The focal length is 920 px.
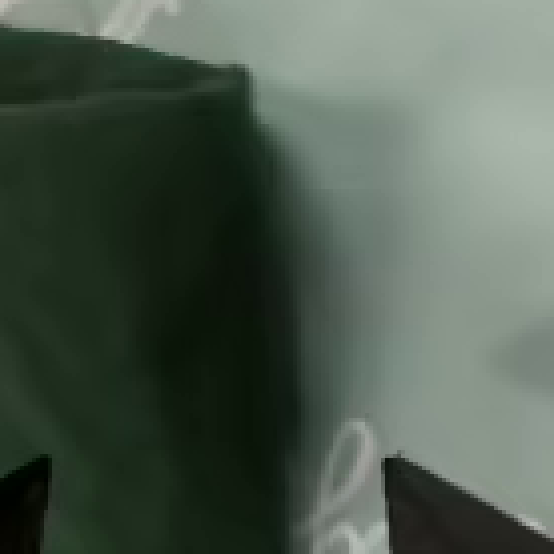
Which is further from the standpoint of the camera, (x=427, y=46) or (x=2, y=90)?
(x=2, y=90)

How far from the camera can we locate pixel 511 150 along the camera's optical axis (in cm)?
15.4

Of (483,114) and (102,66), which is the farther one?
(102,66)

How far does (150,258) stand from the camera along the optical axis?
195mm

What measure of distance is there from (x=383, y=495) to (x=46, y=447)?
88mm

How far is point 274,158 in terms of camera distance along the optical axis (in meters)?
0.184

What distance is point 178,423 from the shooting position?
201 mm

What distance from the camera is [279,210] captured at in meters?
0.187

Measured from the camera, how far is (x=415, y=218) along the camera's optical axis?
0.167 meters

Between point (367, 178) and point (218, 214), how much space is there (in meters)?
0.035

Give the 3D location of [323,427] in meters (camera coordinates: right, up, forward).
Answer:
(0.009, -0.031, 0.190)

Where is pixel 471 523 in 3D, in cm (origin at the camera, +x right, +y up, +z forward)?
(3.3, -4.2, 15.8)

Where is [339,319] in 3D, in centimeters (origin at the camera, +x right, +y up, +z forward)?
(1.2, -0.8, 18.2)

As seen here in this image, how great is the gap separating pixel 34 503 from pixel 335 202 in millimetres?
82

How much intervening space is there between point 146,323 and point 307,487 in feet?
0.162

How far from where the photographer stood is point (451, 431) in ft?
0.561

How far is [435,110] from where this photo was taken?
6.33 inches

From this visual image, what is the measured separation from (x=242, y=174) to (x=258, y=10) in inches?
1.26

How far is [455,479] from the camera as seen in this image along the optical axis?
0.172m

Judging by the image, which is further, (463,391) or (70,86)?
(70,86)
